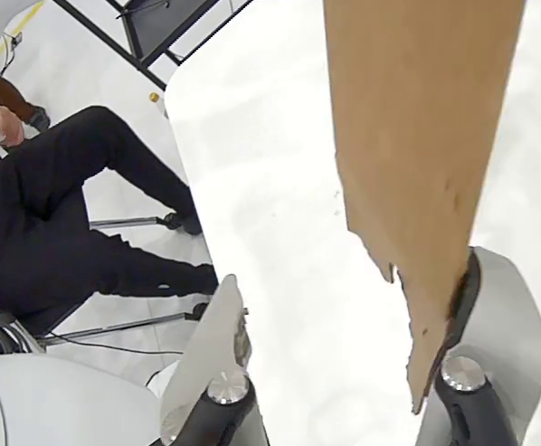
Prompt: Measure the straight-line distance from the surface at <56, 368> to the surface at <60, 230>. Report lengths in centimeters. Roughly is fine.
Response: Close to 69 cm.

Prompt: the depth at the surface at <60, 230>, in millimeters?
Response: 1044 mm.

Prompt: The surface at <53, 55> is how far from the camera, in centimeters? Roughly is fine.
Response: Looks like 294 cm.

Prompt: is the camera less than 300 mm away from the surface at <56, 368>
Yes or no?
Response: No.

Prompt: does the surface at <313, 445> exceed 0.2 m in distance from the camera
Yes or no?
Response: Yes.

